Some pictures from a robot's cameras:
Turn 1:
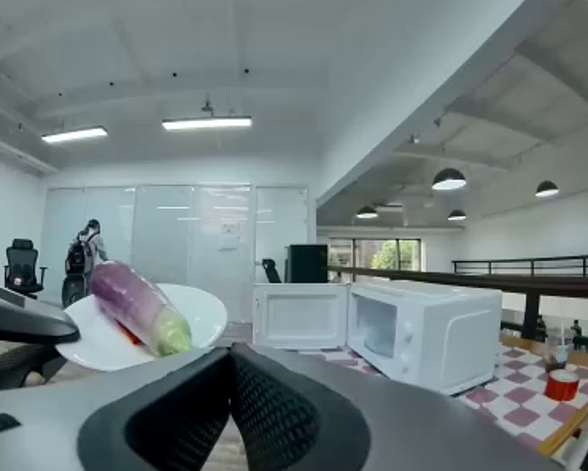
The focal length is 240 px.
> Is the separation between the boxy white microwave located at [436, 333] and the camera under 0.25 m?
No.
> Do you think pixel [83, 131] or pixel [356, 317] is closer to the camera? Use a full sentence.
From the camera's viewpoint, the closer of pixel [83, 131] and pixel [356, 317] is pixel [356, 317].
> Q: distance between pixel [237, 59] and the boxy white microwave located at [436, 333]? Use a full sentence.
The straight-line distance between pixel [237, 59] and the boxy white microwave located at [436, 333] is 3.65 m.
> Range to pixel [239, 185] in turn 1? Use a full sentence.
From where the picture was taken, pixel [239, 185] in turn 1 is about 4.18 m away.
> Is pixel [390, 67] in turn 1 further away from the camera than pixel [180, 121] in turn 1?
No.
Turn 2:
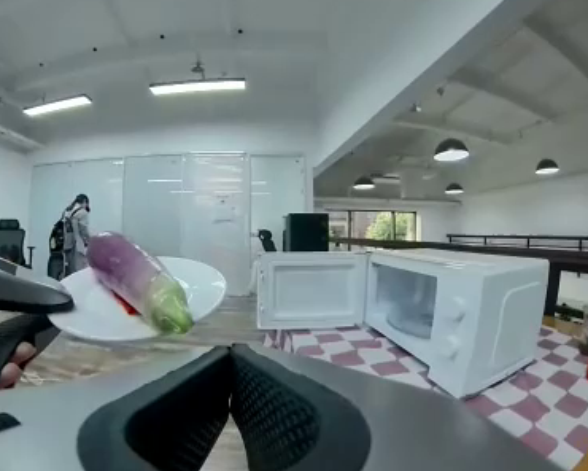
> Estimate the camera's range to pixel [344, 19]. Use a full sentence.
Pixel [344, 19] is at a depth of 2.42 m.
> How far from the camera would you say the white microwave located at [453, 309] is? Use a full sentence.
Looking through the camera, the white microwave located at [453, 309] is about 0.45 m away.
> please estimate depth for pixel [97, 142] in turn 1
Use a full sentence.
Along the camera's viewing axis, pixel [97, 142] in turn 1 is 3.73 m out.
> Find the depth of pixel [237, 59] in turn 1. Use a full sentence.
Along the camera's viewing axis, pixel [237, 59] in turn 1 is 2.81 m out.
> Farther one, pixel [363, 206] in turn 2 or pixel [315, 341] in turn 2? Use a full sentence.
For pixel [363, 206] in turn 2 versus pixel [315, 341] in turn 2, the deeper object is pixel [363, 206] in turn 2.
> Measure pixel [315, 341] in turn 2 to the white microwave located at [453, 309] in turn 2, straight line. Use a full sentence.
Pixel [315, 341] in turn 2 and the white microwave located at [453, 309] in turn 2 sit about 0.38 m from each other.
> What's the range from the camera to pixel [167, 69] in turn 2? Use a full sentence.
The range from the camera to pixel [167, 69] in turn 2 is 2.96 m.
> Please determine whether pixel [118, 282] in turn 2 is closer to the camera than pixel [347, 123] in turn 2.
Yes.
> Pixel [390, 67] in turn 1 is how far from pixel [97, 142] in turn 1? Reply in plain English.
Straight-line distance, pixel [97, 142] in turn 1 to pixel [390, 67] in turn 1: 5.26 m.
